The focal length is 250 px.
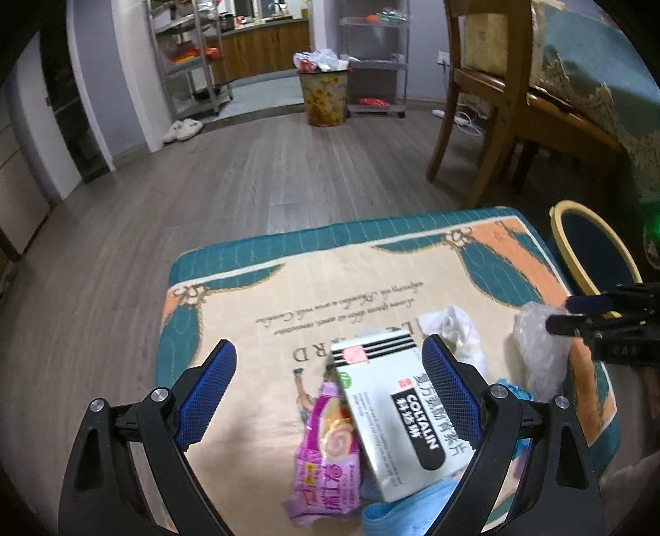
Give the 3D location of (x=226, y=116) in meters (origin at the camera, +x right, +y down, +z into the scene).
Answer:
(-0.732, -1.090, 1.425)

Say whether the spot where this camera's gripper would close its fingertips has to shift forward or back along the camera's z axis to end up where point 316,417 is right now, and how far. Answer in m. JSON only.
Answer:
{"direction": "forward", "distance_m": 0.037}

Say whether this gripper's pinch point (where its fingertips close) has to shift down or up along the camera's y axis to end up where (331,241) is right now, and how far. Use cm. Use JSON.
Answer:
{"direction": "up", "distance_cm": 6.9}

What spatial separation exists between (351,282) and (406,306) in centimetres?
6.0

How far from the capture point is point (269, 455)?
159 mm

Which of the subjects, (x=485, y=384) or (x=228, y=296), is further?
(x=228, y=296)

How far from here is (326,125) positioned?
1090mm

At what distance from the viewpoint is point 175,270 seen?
0.28 m

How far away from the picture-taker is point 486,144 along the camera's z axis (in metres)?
0.75

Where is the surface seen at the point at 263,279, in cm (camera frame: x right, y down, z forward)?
(-7.1, 0.7, 26.2)

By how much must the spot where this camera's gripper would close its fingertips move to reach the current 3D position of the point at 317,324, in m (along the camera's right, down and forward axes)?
(-0.012, 0.014, 0.101)

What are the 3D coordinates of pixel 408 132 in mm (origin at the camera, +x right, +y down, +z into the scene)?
(366, -658, 1032)

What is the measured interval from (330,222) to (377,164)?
0.36 metres

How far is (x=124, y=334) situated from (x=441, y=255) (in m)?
0.70

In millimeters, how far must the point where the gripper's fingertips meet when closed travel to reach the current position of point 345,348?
64

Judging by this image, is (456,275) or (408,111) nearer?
(456,275)

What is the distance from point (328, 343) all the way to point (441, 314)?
0.11 meters

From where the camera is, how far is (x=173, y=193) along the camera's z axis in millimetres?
834

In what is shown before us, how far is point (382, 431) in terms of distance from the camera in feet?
0.46

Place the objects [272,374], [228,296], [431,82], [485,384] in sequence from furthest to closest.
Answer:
[431,82] > [228,296] > [272,374] > [485,384]

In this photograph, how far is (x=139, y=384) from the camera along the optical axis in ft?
1.31

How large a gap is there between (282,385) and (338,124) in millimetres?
1225

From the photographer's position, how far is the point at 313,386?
0.20 metres

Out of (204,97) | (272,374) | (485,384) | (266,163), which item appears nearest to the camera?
(485,384)

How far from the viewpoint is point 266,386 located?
19.6 cm

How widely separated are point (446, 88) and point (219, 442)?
188.7cm
